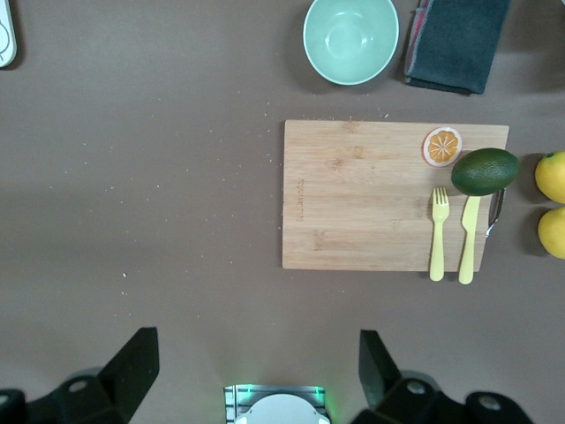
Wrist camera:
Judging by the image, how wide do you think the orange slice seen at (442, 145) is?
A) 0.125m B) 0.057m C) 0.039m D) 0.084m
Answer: B
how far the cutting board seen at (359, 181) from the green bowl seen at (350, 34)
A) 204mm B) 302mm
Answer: A
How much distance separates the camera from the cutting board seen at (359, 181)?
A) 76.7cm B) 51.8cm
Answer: B
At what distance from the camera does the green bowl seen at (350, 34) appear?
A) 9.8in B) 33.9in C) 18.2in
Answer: C
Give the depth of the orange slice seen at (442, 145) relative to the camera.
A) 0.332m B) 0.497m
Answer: B
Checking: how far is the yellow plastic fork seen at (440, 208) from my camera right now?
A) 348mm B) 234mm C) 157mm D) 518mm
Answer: D
